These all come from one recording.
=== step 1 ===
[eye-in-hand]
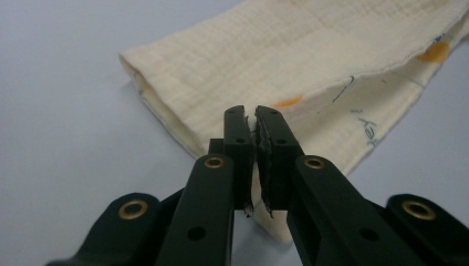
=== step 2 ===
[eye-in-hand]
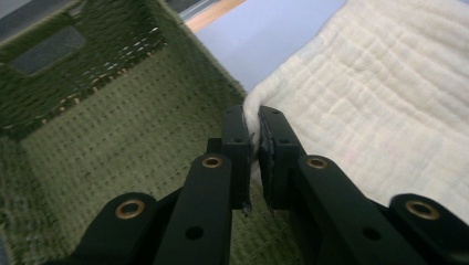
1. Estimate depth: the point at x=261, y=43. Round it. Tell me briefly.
The point at x=261, y=43 is at a depth of 35 cm.
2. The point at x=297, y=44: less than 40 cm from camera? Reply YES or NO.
YES
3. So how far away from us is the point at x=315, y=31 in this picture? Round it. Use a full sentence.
Seen from the camera, the point at x=315, y=31 lies at a depth of 35 cm.
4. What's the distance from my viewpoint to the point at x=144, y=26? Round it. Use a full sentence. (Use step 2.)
The distance between the camera and the point at x=144, y=26 comes out to 32 cm.
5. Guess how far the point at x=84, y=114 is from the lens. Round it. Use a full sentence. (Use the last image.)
The photo places the point at x=84, y=114 at a depth of 33 cm.
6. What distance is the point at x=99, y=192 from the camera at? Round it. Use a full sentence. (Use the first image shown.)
The range from the camera to the point at x=99, y=192 is 12 cm.
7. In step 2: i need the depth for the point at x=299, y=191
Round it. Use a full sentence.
The point at x=299, y=191 has a depth from the camera of 8 cm.
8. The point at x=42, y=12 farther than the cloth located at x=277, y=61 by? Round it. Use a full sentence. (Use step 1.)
The depth of the point at x=42, y=12 minus the depth of the cloth located at x=277, y=61 comes out to 3 cm.
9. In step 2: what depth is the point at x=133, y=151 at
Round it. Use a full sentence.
The z-distance from the camera to the point at x=133, y=151 is 31 cm.
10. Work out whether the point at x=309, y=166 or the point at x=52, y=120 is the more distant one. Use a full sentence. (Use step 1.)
Looking at the point at x=309, y=166 and the point at x=52, y=120, the one further back is the point at x=52, y=120.
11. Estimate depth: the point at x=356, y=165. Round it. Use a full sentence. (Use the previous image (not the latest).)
By my estimate, the point at x=356, y=165 is 13 cm from the camera.
